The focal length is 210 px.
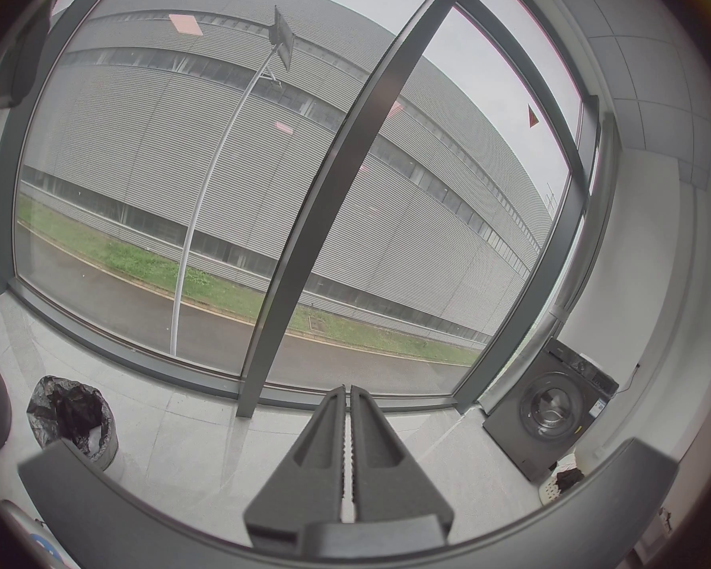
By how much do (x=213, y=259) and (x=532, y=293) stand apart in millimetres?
1790

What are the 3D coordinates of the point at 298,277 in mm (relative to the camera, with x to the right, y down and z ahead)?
(-149, -18, 528)

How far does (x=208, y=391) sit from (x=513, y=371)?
6.485ft

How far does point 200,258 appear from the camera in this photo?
54.0cm

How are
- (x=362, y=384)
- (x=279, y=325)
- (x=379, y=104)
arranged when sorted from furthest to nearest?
(x=362, y=384) → (x=279, y=325) → (x=379, y=104)

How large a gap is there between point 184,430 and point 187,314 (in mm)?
409

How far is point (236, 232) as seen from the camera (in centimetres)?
55.1

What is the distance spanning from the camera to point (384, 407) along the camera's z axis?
3.441 feet

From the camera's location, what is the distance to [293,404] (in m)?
0.820

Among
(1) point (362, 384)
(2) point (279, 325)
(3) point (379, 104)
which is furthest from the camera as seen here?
(1) point (362, 384)

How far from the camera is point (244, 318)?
2.215 feet

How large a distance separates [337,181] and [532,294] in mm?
1494

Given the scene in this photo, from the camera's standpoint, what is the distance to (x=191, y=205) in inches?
18.45

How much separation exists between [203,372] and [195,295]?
0.349 metres

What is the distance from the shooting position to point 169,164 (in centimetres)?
39.9

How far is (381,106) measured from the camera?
1.362ft

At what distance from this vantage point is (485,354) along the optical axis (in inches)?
53.22

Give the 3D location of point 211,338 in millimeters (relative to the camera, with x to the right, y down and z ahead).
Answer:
(-532, 203, 658)

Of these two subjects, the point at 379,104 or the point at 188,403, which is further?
the point at 188,403

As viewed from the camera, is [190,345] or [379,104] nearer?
[379,104]

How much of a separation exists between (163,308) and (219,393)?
1.284ft

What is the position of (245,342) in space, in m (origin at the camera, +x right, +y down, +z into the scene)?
(-0.414, 0.222, 0.710)
